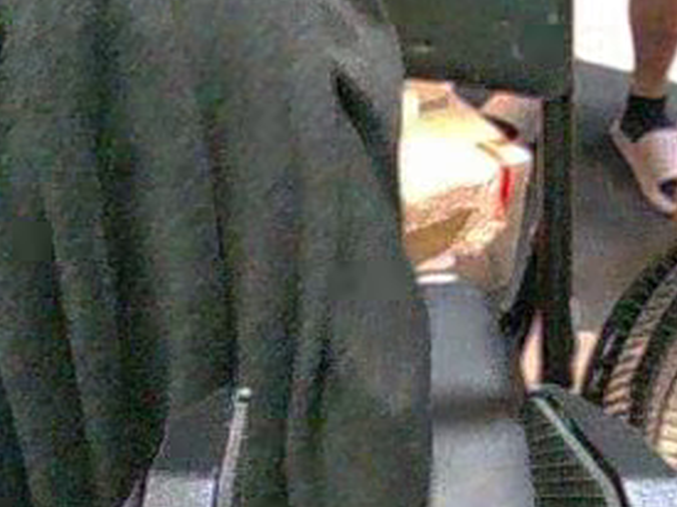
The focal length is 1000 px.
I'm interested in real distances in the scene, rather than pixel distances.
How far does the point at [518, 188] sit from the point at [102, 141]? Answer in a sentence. As the crow flies, the point at [102, 141] to the point at [518, 188] is 93.1 cm.
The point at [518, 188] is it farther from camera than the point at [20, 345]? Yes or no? Yes.
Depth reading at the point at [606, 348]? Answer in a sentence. The point at [606, 348] is at a depth of 55.5 cm.
